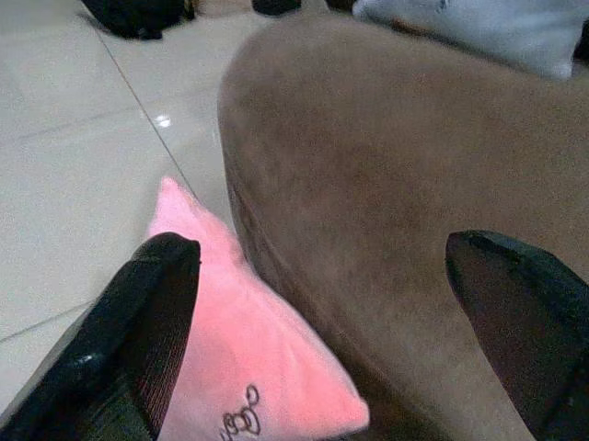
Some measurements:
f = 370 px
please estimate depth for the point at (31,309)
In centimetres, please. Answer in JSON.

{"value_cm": 63.4}

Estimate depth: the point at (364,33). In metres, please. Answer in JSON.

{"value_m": 0.468}

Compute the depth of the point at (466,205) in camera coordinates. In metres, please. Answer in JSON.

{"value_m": 0.281}

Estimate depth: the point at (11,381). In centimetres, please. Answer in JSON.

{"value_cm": 55.7}

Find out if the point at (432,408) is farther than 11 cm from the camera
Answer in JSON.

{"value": true}

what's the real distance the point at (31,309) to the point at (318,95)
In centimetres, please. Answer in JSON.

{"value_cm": 61.3}

